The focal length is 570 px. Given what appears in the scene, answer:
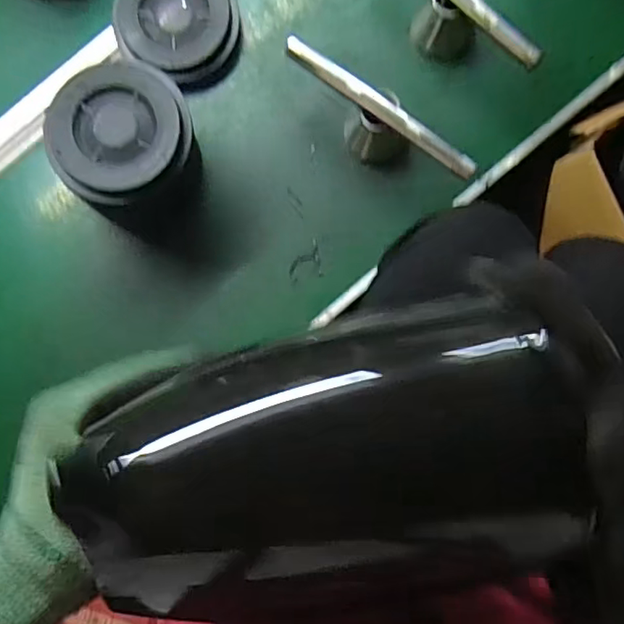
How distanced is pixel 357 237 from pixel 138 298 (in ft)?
0.75

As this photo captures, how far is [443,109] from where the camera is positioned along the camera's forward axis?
58.5 cm

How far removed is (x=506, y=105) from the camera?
1.878 feet

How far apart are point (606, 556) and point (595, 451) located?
4.6cm

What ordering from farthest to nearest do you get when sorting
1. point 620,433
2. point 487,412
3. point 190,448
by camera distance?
point 487,412
point 190,448
point 620,433

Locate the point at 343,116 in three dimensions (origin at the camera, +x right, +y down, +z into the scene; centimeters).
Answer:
(3.1, -19.4, 57.5)

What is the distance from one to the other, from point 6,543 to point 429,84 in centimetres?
54.3

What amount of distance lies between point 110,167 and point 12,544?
328mm

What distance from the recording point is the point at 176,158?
487 mm

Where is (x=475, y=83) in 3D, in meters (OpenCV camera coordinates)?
(0.163, -0.227, 0.583)

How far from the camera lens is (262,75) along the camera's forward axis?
0.59m

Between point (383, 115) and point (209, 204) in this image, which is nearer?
point (383, 115)

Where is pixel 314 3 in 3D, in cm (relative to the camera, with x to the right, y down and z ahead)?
(0.2, -31.6, 59.6)

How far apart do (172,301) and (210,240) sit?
72 mm

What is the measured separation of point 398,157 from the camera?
0.57 metres

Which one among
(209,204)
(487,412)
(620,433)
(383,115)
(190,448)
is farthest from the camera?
(209,204)

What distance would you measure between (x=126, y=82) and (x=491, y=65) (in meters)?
0.35

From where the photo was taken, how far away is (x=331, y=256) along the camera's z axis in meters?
0.57

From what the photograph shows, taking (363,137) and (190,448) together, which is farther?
(363,137)

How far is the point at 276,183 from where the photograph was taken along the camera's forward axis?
57.7 centimetres

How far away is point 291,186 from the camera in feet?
1.89

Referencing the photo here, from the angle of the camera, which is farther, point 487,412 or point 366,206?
point 366,206

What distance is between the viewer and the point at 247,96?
1.929ft
